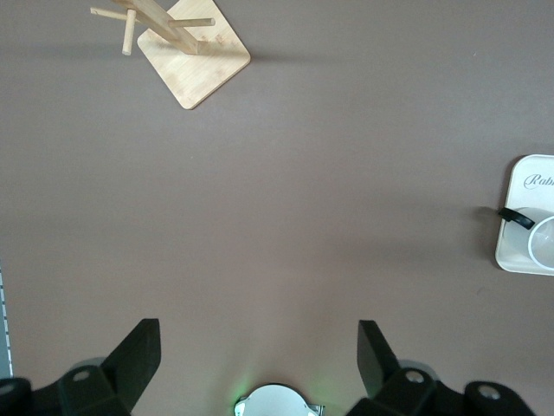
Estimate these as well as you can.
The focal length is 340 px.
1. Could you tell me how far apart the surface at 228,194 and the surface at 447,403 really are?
60.0 cm
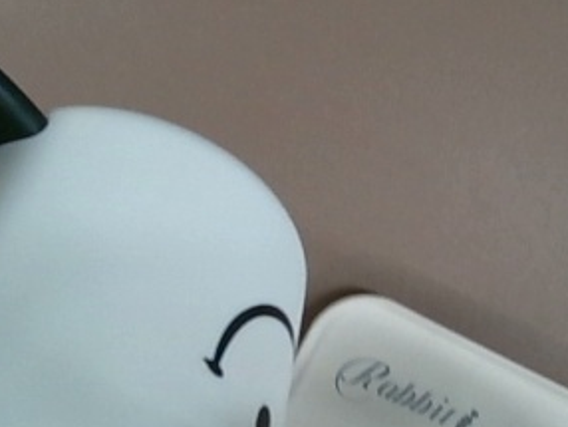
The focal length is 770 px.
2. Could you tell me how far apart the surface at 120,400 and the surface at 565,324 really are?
37.4 cm
